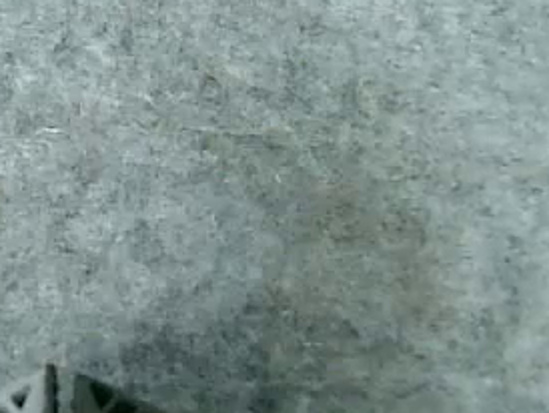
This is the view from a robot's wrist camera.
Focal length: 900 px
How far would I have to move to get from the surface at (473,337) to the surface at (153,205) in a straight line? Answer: I'd say 66 mm.
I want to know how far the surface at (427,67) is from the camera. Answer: Close to 204 mm.
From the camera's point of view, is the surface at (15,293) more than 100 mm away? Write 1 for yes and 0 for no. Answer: 1
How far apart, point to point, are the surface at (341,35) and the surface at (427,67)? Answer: Just about 20 mm.
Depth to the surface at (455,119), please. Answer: Estimated at 200 mm.
